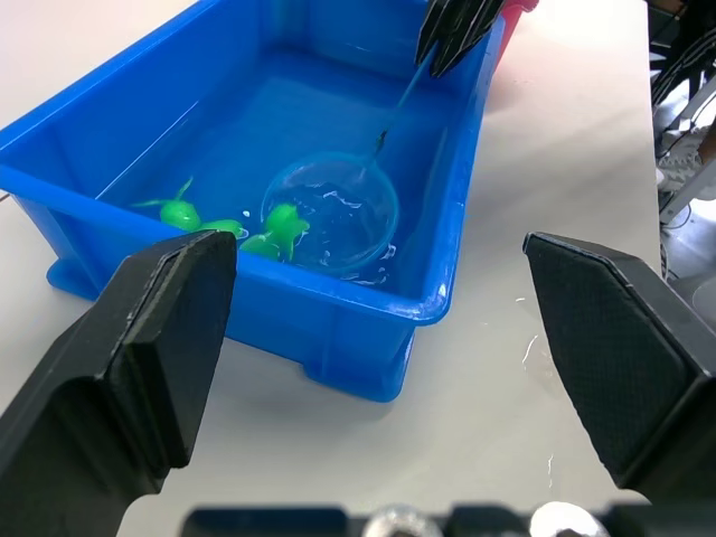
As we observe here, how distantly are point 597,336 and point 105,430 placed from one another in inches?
2.94

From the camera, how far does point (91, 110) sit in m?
0.208

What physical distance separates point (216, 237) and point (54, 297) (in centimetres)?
18.3

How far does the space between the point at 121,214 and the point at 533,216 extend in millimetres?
264

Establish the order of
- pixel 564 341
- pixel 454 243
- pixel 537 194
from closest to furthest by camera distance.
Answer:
1. pixel 564 341
2. pixel 454 243
3. pixel 537 194

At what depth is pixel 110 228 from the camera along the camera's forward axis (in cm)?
15.8

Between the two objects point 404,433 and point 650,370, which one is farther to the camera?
point 404,433

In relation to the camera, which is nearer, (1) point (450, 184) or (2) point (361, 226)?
(1) point (450, 184)

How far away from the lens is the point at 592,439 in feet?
0.246

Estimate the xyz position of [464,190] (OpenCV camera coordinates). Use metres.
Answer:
(0.048, -0.033, 0.199)

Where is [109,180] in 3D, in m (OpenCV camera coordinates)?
(-0.134, -0.045, 0.237)

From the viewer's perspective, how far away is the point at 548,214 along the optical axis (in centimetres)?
32.0

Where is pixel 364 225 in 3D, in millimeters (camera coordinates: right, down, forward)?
(4, -23, 254)

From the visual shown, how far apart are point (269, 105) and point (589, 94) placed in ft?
1.078

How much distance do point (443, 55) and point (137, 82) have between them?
16.4 cm

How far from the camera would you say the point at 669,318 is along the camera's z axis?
0.061m

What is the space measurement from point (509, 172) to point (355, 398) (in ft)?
0.738

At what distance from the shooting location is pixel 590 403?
0.075 meters

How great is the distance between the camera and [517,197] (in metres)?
0.326

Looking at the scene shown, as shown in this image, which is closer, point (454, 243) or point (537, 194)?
point (454, 243)

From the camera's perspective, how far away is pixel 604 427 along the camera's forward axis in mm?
71

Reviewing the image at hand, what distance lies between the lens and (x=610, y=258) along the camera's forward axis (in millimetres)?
72

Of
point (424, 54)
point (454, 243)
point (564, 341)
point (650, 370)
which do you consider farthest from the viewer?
point (424, 54)
